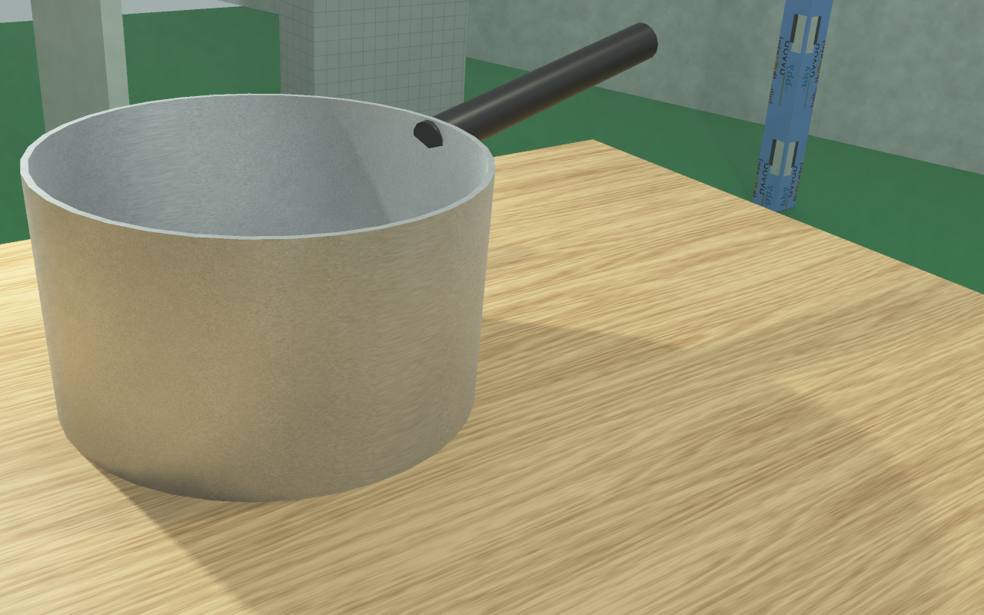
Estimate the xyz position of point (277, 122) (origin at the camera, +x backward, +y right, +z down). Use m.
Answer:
(-0.581, -0.111, -0.096)

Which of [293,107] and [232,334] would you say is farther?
[293,107]

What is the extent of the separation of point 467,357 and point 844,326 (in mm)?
253

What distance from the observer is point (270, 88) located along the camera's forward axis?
12.437ft

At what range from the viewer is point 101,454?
461mm

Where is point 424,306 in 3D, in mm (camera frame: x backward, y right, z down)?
(-447, -27, 0)

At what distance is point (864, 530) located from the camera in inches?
18.04

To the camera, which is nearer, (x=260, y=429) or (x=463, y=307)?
(x=260, y=429)

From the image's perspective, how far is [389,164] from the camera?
578 millimetres

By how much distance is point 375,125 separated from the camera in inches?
22.59

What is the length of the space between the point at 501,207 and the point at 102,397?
38.3 cm

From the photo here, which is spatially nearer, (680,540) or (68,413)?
(680,540)

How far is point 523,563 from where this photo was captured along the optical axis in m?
0.425

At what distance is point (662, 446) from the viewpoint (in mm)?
507

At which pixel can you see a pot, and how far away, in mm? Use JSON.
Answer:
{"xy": [274, 316], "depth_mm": 415}

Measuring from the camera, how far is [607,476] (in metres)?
0.483

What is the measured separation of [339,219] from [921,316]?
13.41 inches

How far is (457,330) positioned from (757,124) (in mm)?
3449
